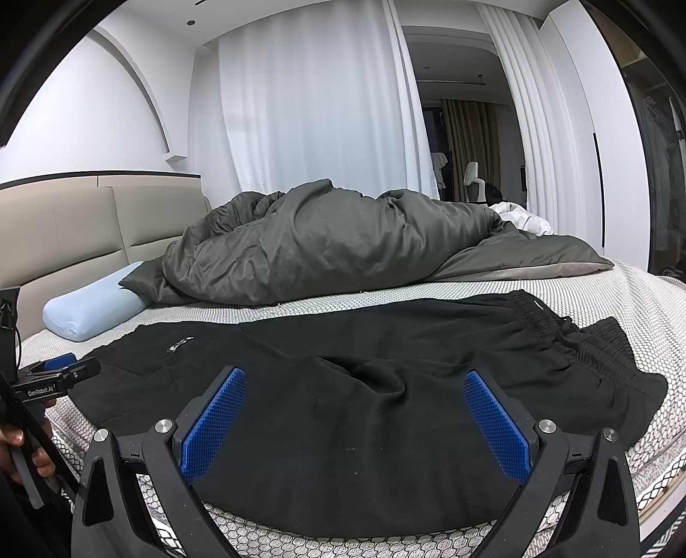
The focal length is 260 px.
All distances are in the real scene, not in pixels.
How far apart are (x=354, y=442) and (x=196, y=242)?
973 mm

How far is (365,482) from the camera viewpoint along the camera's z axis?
0.138m

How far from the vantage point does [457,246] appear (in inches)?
27.40

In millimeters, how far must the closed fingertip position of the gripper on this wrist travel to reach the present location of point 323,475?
92

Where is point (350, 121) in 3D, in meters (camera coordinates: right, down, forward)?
(0.003, -1.312, 1.762)

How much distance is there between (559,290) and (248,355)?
649 millimetres

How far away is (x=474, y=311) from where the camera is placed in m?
0.388

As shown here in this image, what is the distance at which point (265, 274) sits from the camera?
70.0 centimetres

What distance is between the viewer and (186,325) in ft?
1.780

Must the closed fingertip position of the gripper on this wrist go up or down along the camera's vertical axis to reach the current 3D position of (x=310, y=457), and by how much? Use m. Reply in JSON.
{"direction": "down", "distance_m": 0.084}

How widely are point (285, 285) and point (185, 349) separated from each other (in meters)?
0.341

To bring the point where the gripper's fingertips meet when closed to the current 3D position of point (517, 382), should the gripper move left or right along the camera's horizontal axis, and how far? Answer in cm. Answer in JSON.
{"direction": "right", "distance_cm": 15.7}

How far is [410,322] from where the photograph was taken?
0.424m

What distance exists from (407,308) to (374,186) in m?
1.648

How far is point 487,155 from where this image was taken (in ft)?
11.595

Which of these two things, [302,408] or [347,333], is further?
[347,333]

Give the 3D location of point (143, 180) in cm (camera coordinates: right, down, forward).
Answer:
(-136.3, -72.8, 124.2)

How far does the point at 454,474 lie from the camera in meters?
0.132

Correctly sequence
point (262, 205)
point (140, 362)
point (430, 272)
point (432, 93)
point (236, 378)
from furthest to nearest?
1. point (432, 93)
2. point (262, 205)
3. point (430, 272)
4. point (140, 362)
5. point (236, 378)

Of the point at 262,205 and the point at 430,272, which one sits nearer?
the point at 430,272

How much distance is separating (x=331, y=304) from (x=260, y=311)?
0.193 metres

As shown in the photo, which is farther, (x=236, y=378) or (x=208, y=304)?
(x=208, y=304)

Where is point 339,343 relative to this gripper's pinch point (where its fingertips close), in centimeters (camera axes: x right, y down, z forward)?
(-1.7, 4.1, 26.5)

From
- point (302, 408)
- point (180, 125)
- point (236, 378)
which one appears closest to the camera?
point (236, 378)

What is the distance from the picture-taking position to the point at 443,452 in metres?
0.151

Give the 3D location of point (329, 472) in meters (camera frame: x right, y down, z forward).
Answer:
(-0.014, 0.122, 0.150)

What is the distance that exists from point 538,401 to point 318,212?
67.1 cm
